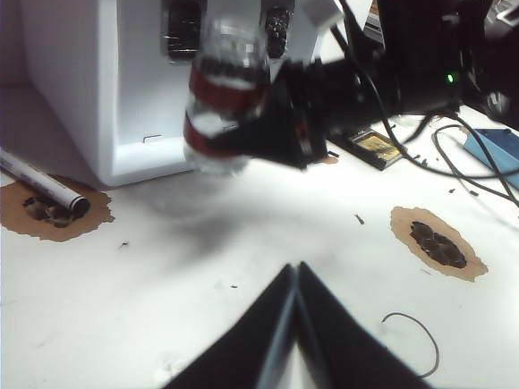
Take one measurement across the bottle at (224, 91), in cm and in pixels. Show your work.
Real size ≈ 12.8 cm
Edge pixels: (204, 172), (243, 23)
Size in pixels = sqrt((243 - 204)^2 + (172 - 23)^2) = 154 px
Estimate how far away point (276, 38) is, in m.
0.468
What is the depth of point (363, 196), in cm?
53.7
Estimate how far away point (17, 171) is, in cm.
41.0
